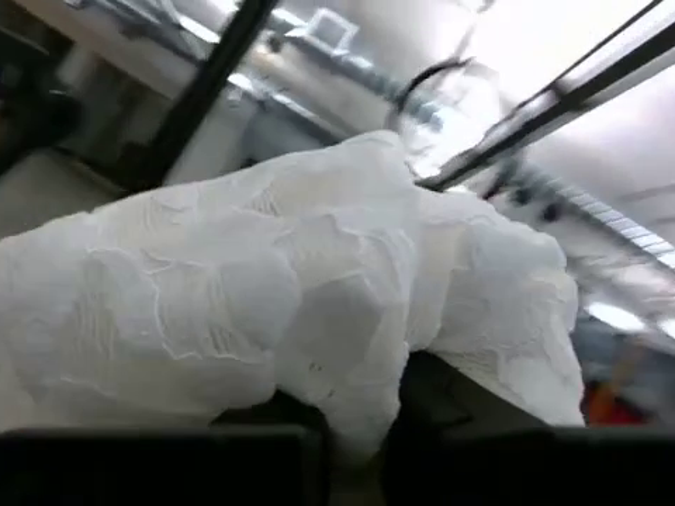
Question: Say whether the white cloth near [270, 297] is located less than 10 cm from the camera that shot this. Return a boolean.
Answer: True

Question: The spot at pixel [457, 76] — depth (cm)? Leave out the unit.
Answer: 383

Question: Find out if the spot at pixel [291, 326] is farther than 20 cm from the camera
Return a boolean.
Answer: False

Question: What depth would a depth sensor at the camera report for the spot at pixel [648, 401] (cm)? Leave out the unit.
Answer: 447

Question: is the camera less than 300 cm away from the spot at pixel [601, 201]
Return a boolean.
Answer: False

